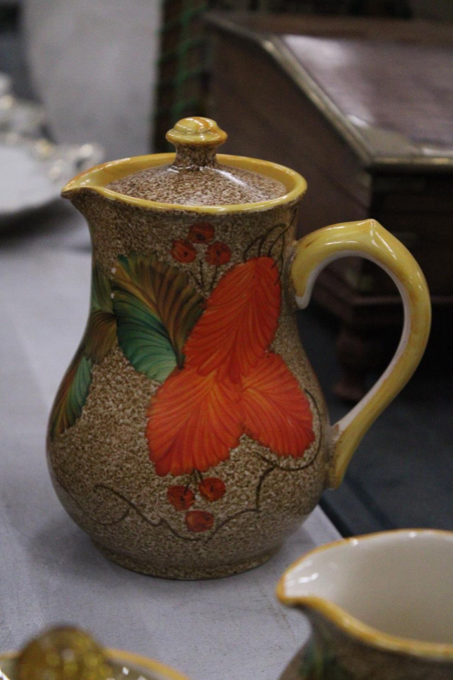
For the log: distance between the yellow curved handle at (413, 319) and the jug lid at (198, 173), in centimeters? Roughly 11.4 centimeters
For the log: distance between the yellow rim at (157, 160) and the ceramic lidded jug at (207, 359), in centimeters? Roughly 10.9 centimeters
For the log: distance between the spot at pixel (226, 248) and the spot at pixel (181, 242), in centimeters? Roughly 2.0 centimeters
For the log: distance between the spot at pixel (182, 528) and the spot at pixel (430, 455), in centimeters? Roughly 26.8 centimeters
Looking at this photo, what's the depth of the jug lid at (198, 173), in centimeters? Roughly 59.3 centimeters
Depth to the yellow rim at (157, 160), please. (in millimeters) Roughly 635 millimeters
